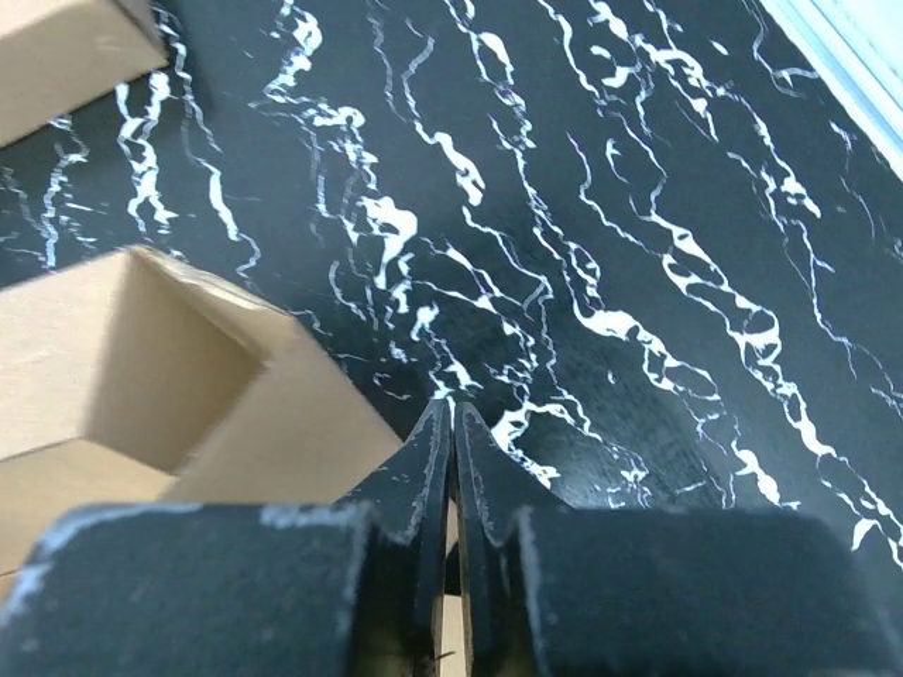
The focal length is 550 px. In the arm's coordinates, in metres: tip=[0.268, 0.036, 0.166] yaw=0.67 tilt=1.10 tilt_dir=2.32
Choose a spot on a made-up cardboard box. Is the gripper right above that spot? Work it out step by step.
Made-up cardboard box: at (67, 50)
Going straight down, the gripper lands at: (498, 442)
Offset right in the picture ≈ -0.253 m
Offset up in the picture ≈ 0.236 m
Picture right, in the arm's axes = (cos(yaw), sin(yaw)) = (cos(0.67), sin(0.67)) = (0.784, 0.621)
Picture up, in the arm's axes = (-sin(yaw), cos(yaw)) = (-0.621, 0.784)
Move = offset right × picture right + offset up × picture up = -0.253 × (0.784, 0.621) + 0.236 × (-0.621, 0.784) = (-0.345, 0.028) m
Target = tip + move = (0.268, 0.036) + (-0.345, 0.028) = (-0.077, 0.064) m
Distance to move = √((-0.345)² + 0.028²) = 0.346 m
Lined up (within 0.02 m)? 0.346 ≥ 0.02, so no
